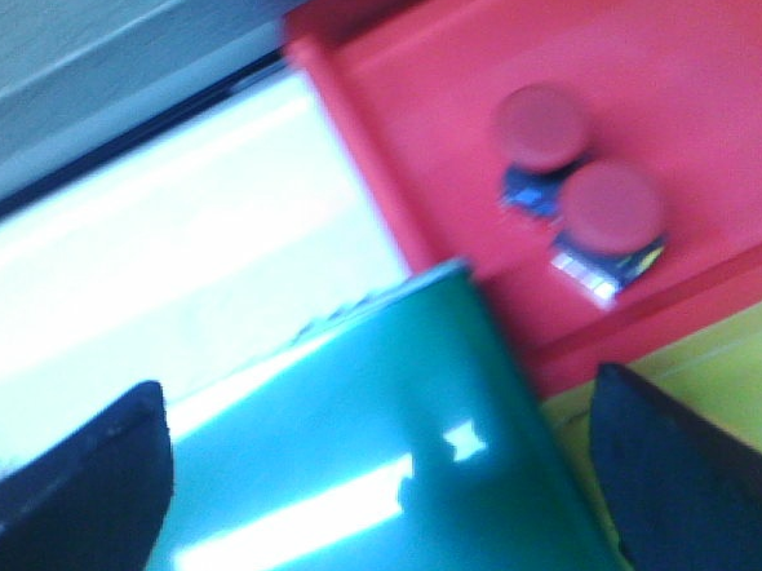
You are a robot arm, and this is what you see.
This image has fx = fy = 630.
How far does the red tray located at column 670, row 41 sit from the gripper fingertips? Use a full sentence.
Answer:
The straight-line distance between the gripper tips and the red tray located at column 670, row 41 is 297mm.
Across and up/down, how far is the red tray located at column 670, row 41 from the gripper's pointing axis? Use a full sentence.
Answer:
In the tool frame, pointing the fingers straight at the red tray located at column 670, row 41 calls for a shift of 149mm right and 54mm up.
